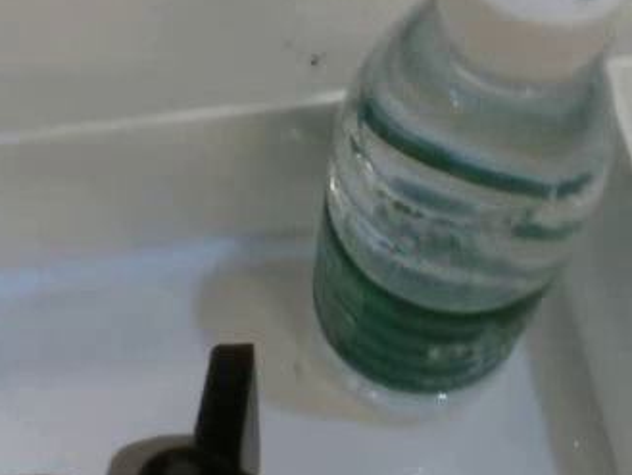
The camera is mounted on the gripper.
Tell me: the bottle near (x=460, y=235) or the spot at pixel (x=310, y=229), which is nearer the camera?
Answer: bottle near (x=460, y=235)
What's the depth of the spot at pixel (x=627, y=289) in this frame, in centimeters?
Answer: 32.3
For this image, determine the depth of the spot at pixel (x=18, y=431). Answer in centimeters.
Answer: 34.2
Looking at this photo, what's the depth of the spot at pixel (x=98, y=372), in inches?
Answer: 13.8
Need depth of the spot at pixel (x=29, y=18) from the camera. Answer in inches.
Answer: 16.1
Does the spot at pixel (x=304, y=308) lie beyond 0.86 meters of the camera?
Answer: no
